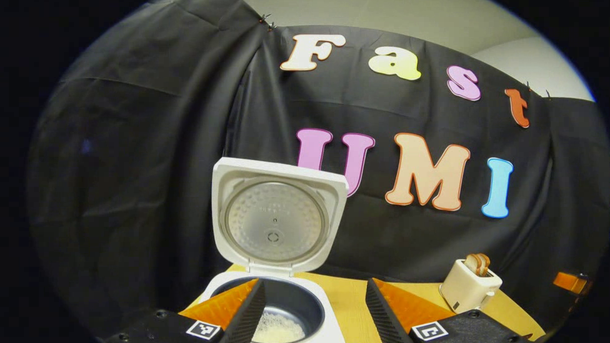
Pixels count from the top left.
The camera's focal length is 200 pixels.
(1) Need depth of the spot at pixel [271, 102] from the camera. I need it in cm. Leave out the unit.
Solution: 79.1
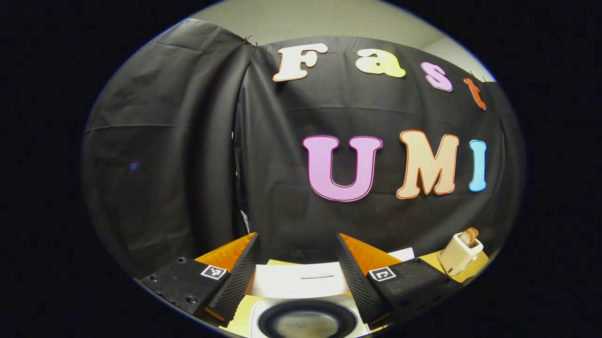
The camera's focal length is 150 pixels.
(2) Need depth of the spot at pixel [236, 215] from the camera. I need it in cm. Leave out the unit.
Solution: 56.7
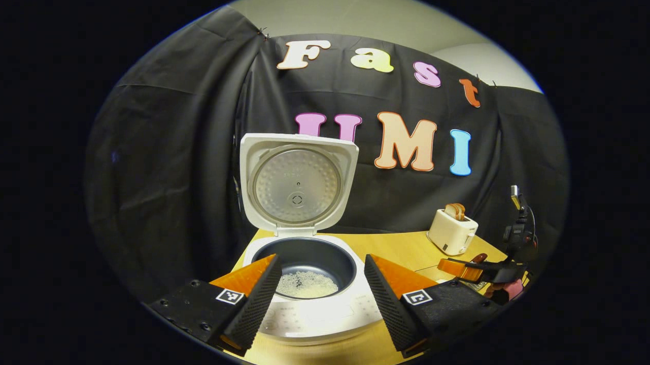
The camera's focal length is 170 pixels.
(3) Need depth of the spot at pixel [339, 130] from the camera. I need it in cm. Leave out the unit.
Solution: 70.0
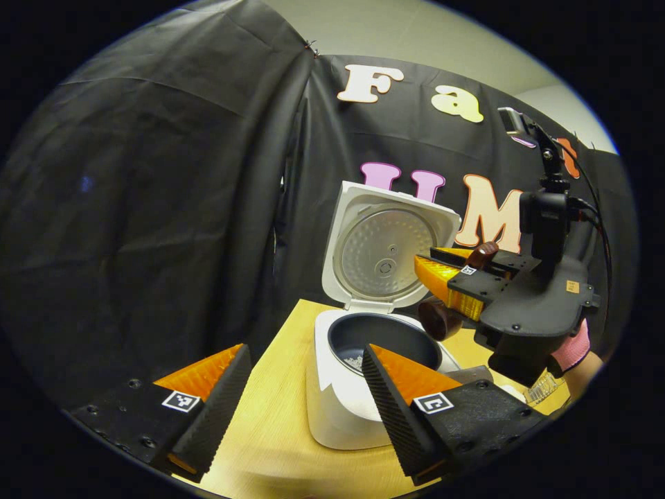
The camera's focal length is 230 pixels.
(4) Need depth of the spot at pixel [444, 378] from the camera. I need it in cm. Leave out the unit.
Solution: 8.8
